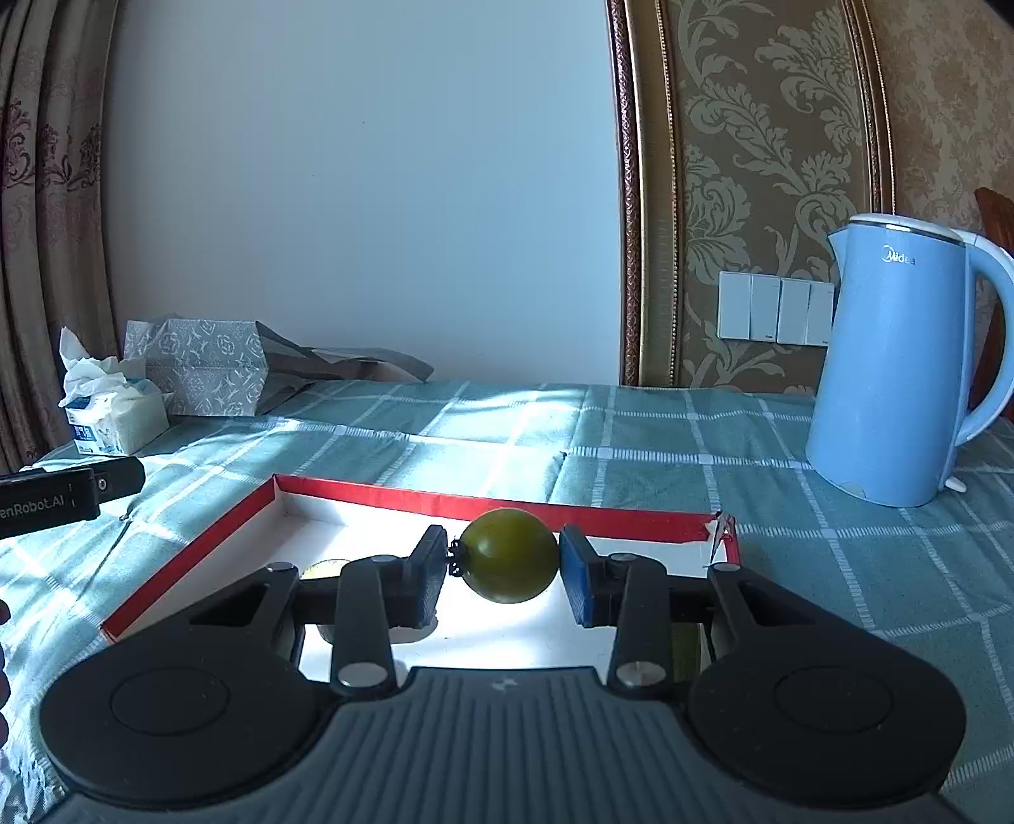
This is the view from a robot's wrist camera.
Prompt: Which side of the round green fruit located at [507, 555] needs a block so the blue kettle can't slide sideways into it, right or left, from the camera's view?
Response: right

Prompt: Nudging the blue kettle so it sits nearer the image's vertical centre line means moving it which way, left or right?
Response: left

Prompt: Once the picture is rotated 180 degrees, which would have the larger top-origin y pixel value, the round green fruit located at [507, 555] or the blue kettle?
Response: the blue kettle

